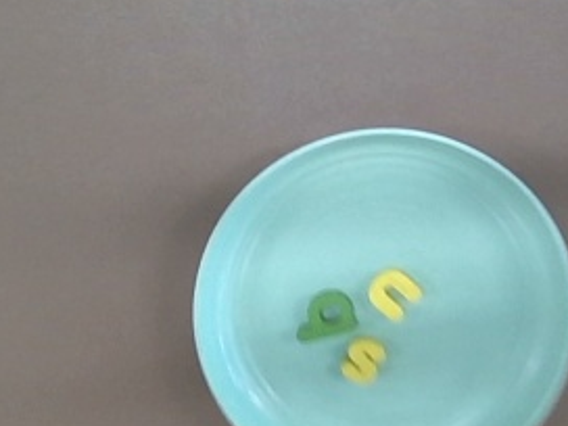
Q: Is it more than 1 meter from the camera to the green plate near column 485, row 416?
A: No.
Q: How far from the green plate near column 485, row 416 is the point at column 491, row 97? Use m. A rough figure will do. Use a full sentence.
A: Between the point at column 491, row 97 and the green plate near column 485, row 416, the distance is 0.17 meters.
Q: What's the distance from my viewpoint to the point at column 209, row 397? Use m. A rough figure will do. Use a full sentence.
A: Relative to the camera, the point at column 209, row 397 sits at a depth of 0.45 meters.
Q: For this image, determine the depth of the point at column 420, row 76. Use m. A rough figure will do. Use a full sentence.
A: The point at column 420, row 76 sits 0.42 meters from the camera.
Q: In this picture, how far from the camera is the point at column 387, row 370? Use m. A rough figure will do. Use a full sentence.
A: The point at column 387, row 370 is at a depth of 0.43 meters.
